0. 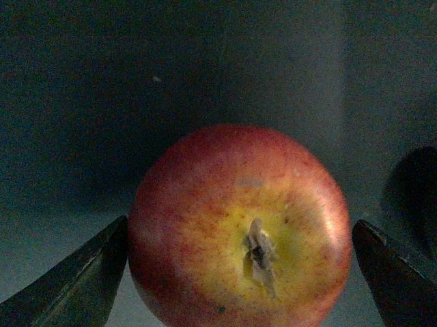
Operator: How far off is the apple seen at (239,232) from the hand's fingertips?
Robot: Around 0.029 metres
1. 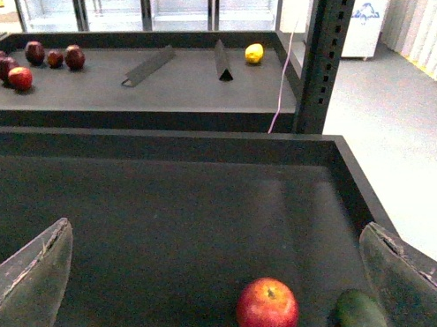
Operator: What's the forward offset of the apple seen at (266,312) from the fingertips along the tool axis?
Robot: Around 0.210 metres
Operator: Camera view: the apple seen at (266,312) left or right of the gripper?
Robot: Right
